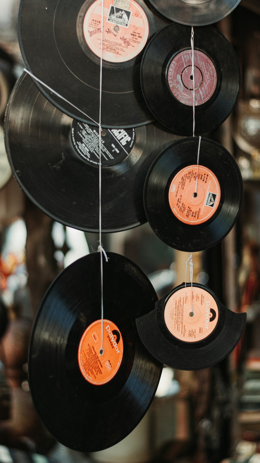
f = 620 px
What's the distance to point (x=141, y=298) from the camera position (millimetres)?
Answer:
approx. 993 mm
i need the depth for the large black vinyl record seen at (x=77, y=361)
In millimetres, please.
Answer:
approx. 936 mm
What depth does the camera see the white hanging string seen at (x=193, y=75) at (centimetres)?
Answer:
approx. 96.3 cm
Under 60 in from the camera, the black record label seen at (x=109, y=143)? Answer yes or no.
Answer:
yes
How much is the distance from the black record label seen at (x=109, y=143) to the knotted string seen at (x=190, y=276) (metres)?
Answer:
approx. 0.246 m
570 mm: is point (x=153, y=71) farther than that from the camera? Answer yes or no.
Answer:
yes
